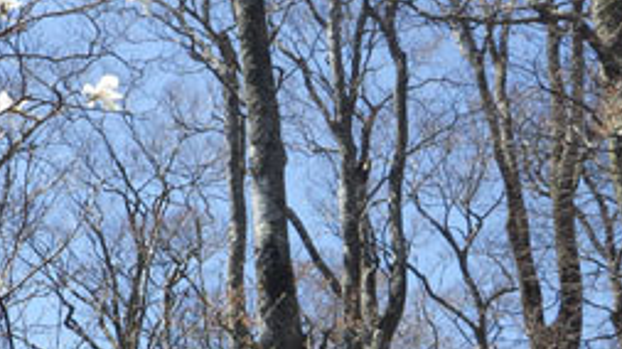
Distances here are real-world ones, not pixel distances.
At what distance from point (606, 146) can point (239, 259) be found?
27.7 feet

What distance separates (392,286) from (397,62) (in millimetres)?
3536

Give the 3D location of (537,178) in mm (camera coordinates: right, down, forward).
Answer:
(3484, 71, 18562)

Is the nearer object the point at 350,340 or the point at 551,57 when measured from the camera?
the point at 551,57

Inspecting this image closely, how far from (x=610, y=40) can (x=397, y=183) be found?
702cm

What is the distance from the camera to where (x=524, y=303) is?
54.0 ft

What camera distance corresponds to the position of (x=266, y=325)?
8.52 meters

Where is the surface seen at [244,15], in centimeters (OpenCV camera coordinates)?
(-52, -122, 925)

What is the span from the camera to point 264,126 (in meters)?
9.02

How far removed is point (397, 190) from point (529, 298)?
367cm

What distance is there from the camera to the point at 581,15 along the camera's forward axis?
1132 centimetres

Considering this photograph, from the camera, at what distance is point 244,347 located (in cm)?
962

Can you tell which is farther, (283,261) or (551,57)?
(551,57)

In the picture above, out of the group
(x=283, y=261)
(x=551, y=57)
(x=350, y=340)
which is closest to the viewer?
(x=283, y=261)

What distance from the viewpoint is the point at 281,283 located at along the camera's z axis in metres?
8.51

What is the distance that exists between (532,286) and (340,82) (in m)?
4.49

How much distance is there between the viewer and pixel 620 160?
12.1 meters

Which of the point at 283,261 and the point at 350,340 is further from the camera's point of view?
the point at 350,340

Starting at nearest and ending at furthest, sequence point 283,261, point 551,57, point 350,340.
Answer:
point 283,261 < point 551,57 < point 350,340

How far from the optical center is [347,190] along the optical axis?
17.7 metres

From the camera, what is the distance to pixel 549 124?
1586 centimetres

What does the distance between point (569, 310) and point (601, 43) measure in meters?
5.14

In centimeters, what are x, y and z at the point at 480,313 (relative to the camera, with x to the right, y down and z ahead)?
(333, 274, 2334)
